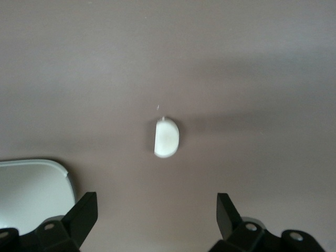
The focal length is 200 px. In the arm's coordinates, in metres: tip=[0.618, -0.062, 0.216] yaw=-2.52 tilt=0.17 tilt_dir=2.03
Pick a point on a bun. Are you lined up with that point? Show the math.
Bun: at (166, 138)
Going straight down, the gripper lands at: (166, 137)
Error right in the picture ≈ 0.000 m
Error up in the picture ≈ -0.001 m
Picture right, in the arm's axes = (cos(yaw), sin(yaw)) = (cos(-2.52), sin(-2.52)) = (-0.813, -0.582)
Picture up, in the arm's axes = (-sin(yaw), cos(yaw)) = (0.582, -0.813)
Move = error right × picture right + error up × picture up = 0.000 × (-0.813, -0.582) + (-0.001) × (0.582, -0.813) = (-0.001, 0.001) m
Target = tip + move = (0.618, -0.062) + (-0.001, 0.001) = (0.617, -0.061) m
Length of the move = √((-0.001)² + 0.001²) = 0.001 m
Lined up (within 0.02 m)? 0.001 < 0.02, so yes
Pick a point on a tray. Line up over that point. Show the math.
Tray: at (31, 191)
Going straight down, the gripper lands at: (166, 137)
Error right in the picture ≈ -0.243 m
Error up in the picture ≈ -0.095 m
Picture right, in the arm's axes = (cos(yaw), sin(yaw)) = (cos(-2.52), sin(-2.52)) = (-0.813, -0.582)
Picture up, in the arm's axes = (-sin(yaw), cos(yaw)) = (0.582, -0.813)
Move = error right × picture right + error up × picture up = -0.243 × (-0.813, -0.582) + (-0.095) × (0.582, -0.813) = (0.142, 0.219) m
Target = tip + move = (0.618, -0.062) + (0.142, 0.219) = (0.760, 0.157) m
Length of the move = √(0.142² + 0.219²) = 0.261 m
Lined up already (within 0.02 m)? 0.261 ≥ 0.02, so no
